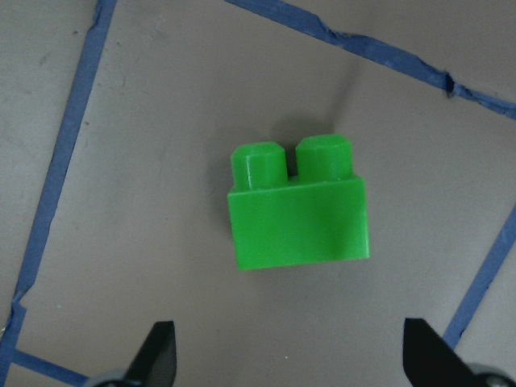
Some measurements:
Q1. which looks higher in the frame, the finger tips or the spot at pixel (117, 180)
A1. The spot at pixel (117, 180) is higher in the frame.

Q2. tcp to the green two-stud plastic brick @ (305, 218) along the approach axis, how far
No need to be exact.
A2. Close to 13 millimetres.

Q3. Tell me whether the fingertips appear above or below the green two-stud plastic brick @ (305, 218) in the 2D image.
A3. In the 2D image, the fingertips are below the green two-stud plastic brick @ (305, 218).

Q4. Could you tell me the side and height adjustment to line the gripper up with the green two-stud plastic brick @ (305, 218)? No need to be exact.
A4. Shift 8 millimetres right and 46 millimetres up.

